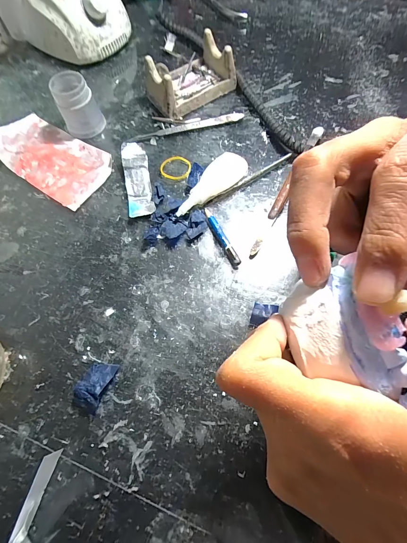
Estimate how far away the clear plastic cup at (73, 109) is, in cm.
30.4
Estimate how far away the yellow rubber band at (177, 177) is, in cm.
29.5
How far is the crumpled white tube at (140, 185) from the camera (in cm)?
28.3
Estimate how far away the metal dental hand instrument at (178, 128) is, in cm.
31.7
